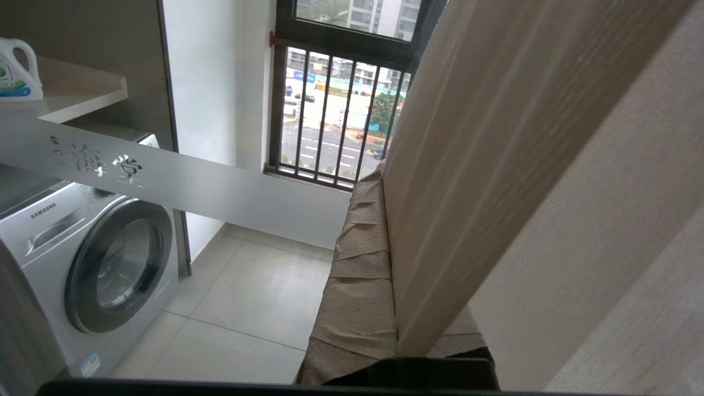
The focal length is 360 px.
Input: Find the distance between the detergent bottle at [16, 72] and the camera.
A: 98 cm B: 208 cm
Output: A: 98 cm
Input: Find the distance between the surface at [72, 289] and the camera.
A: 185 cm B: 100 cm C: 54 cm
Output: B: 100 cm
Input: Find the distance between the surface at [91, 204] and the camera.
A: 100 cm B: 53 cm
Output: A: 100 cm
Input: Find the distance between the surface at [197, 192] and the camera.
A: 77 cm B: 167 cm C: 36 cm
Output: C: 36 cm
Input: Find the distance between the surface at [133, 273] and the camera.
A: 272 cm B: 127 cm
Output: B: 127 cm
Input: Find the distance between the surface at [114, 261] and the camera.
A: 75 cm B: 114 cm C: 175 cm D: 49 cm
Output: B: 114 cm
